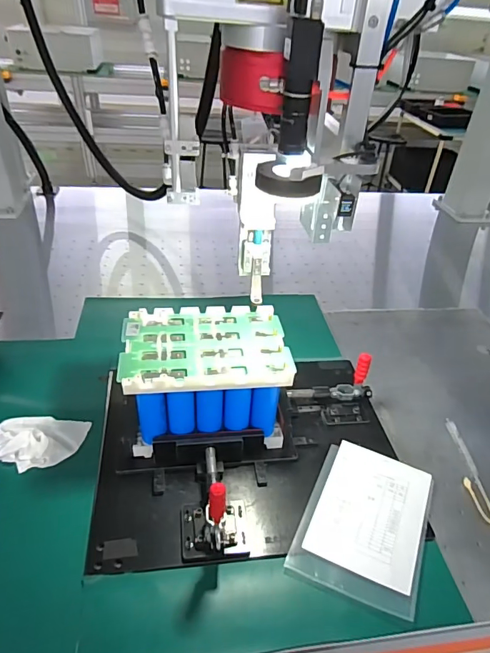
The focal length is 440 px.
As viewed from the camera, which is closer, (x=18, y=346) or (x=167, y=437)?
(x=167, y=437)

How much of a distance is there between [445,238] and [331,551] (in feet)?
4.652

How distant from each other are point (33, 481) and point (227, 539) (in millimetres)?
307

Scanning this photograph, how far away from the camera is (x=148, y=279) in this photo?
44.25 inches

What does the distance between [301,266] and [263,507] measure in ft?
2.461

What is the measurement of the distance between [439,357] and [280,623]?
0.631m

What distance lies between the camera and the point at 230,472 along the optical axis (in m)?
0.673

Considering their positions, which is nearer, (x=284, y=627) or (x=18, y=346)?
(x=284, y=627)

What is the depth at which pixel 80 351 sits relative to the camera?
908mm

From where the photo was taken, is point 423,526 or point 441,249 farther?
point 441,249

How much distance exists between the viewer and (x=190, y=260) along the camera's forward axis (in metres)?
1.255

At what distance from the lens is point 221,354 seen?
65.9 cm

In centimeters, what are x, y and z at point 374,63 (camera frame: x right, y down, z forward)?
(13.6, -27.2, 49.2)

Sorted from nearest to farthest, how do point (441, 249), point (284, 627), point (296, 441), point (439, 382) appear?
point (284, 627), point (296, 441), point (439, 382), point (441, 249)

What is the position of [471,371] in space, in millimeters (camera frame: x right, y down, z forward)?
(461, 93, 888)

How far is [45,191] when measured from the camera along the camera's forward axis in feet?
5.119

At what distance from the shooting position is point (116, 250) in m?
1.238

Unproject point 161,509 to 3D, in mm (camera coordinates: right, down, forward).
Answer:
(-117, 259, 605)

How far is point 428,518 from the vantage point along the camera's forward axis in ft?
2.033

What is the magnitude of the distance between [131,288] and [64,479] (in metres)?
0.540

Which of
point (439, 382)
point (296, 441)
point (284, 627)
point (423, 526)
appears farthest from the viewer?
point (439, 382)

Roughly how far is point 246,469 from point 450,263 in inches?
53.95

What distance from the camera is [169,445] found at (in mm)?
641
